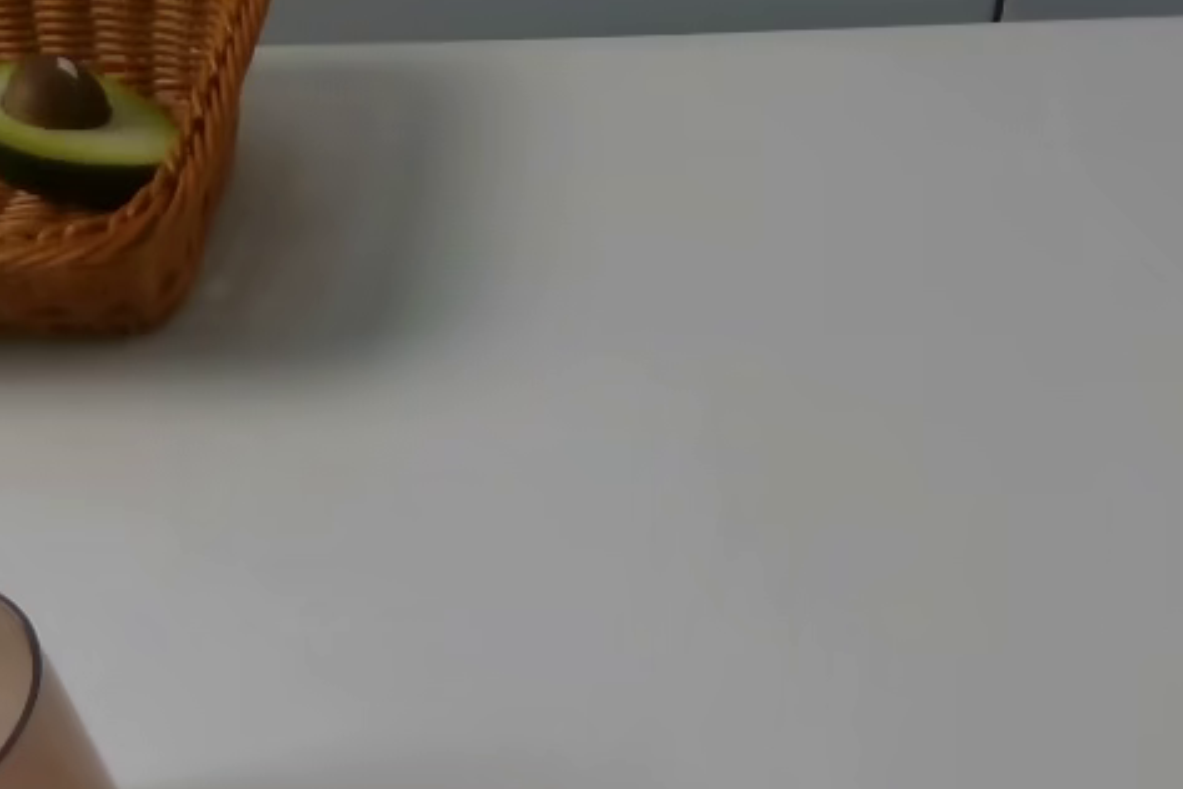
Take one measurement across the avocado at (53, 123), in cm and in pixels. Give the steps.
Real span: about 4.8 cm
Edges: (22, 187), (81, 69)
Span in pixels = sqrt((81 - 22)^2 + (187 - 69)^2) = 132 px
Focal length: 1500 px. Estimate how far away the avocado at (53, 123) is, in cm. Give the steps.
Depth = focal length * real span / span in pixels = 1500 * 4.8 / 132 = 54.5 cm
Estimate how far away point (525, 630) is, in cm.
45.1
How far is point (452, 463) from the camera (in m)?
0.497
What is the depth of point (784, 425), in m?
0.501
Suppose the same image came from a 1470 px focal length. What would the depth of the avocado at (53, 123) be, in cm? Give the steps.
Depth = focal length * real span / span in pixels = 1470 * 4.8 / 132 = 53.5 cm
